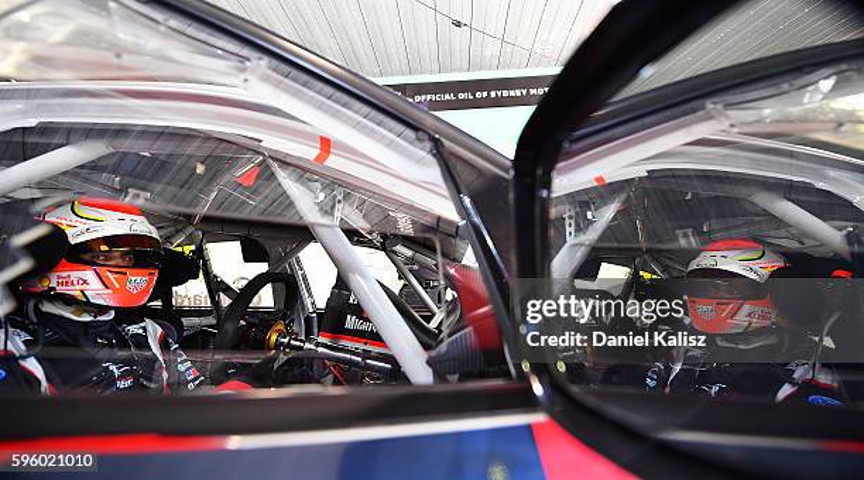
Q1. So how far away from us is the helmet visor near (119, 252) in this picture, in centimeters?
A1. about 154.2 centimeters

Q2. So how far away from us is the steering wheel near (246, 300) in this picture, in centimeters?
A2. about 208.3 centimeters

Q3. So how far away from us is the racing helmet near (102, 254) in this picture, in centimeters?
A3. about 151.7 centimeters

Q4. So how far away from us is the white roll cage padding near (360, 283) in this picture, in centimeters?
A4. about 147.2 centimeters

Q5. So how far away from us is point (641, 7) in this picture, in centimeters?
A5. about 67.0 centimeters

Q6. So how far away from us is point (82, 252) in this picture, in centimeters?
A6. about 147.8 centimeters

